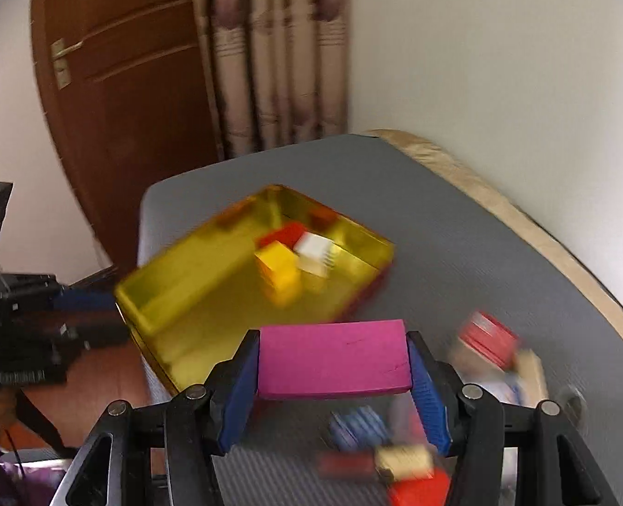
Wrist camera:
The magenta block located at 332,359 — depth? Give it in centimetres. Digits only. 10.3
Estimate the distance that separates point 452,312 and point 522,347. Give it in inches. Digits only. 3.7
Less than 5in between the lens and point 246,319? No.
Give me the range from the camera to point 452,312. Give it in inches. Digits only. 10.9
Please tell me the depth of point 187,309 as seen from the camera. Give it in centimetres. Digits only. 29.6
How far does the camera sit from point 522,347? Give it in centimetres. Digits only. 23.5
